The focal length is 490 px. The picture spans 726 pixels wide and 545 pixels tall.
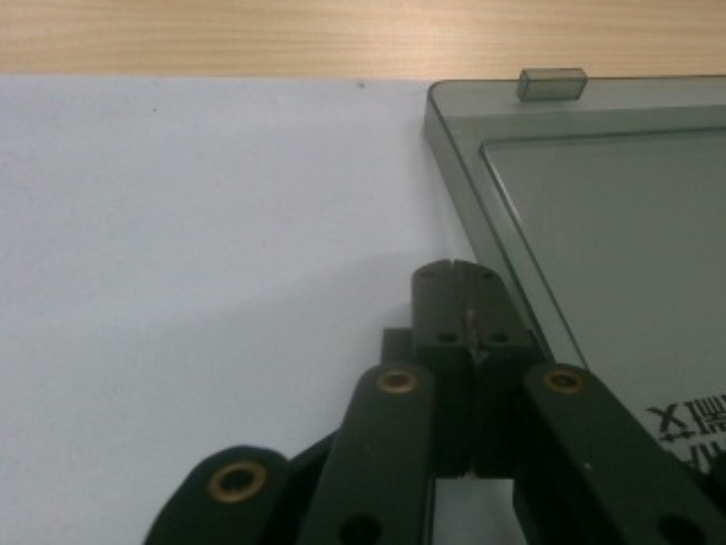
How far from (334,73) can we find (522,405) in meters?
0.15

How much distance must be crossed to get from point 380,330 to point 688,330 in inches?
2.62

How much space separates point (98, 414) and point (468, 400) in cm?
7.2

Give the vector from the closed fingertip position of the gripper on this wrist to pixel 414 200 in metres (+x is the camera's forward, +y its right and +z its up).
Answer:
(0.017, -0.006, 0.026)

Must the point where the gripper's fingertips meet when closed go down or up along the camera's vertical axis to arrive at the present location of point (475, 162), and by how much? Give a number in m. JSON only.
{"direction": "up", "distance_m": 0.036}

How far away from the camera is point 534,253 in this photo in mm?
108

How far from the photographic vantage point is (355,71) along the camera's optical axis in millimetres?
184

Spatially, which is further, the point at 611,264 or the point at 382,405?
the point at 611,264

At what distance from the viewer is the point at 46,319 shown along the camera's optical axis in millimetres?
107

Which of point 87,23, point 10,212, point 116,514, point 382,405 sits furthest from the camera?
point 87,23

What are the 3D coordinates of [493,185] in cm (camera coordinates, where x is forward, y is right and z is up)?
(12.2, 3.3, 2.2)

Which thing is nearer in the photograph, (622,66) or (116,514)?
(116,514)

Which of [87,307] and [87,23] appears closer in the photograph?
[87,307]

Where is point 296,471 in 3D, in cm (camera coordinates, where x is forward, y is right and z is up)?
(6.3, -0.8, -2.5)

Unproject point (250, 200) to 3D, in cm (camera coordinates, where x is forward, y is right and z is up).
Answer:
(12.5, -2.7, 1.8)

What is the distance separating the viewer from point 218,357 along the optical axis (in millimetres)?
106

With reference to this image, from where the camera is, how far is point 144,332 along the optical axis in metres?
0.11

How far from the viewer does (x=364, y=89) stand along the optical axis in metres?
0.15

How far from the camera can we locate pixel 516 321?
79 millimetres

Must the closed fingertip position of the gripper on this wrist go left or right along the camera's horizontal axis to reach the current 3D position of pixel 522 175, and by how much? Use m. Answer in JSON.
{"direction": "right", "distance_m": 0.023}

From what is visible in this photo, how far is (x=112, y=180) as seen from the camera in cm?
12.4

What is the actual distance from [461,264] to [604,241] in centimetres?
4.0

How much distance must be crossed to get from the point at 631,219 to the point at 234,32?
0.503 feet

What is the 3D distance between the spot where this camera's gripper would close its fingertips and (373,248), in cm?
2.3

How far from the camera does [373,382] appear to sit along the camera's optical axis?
0.07 m

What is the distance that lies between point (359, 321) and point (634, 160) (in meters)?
0.10

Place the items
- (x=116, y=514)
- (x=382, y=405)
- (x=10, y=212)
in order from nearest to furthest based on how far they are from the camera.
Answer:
(x=382, y=405) < (x=116, y=514) < (x=10, y=212)
